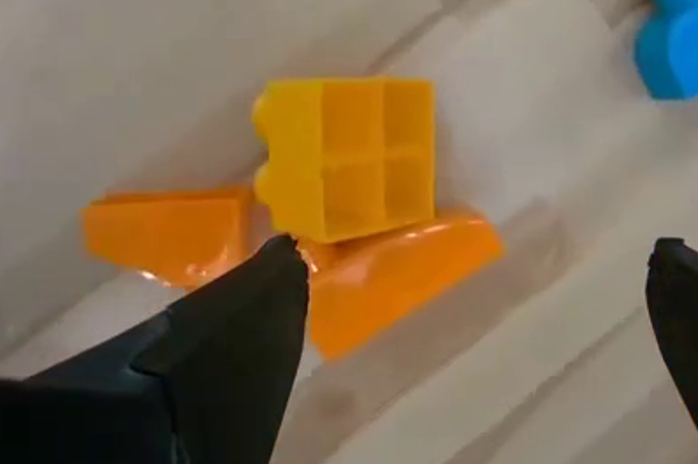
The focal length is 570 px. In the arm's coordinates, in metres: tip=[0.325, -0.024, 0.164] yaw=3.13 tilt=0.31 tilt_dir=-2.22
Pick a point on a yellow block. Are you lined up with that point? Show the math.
Yellow block: at (350, 159)
Spot straight below the gripper: (393, 177)
Error right in the image ≈ -0.019 m
Error up in the image ≈ 0.010 m
Image right, in the arm's axes = (cos(yaw), sin(yaw)) = (cos(3.13), sin(3.13)) = (-1.000, 0.012)
Image up, in the arm's axes = (-sin(yaw), cos(yaw)) = (-0.012, -1.000)
Move = error right × image right + error up × image up = -0.019 × (-1.000, 0.012) + 0.010 × (-0.012, -1.000) = (0.019, -0.010) m
Goal = tip + move = (0.325, -0.024) + (0.019, -0.010) = (0.344, -0.034) m
Distance to move = √(0.019² + (-0.010)²) = 0.021 m
Lined up (within 0.02 m)? 0.021 ≥ 0.02, so no
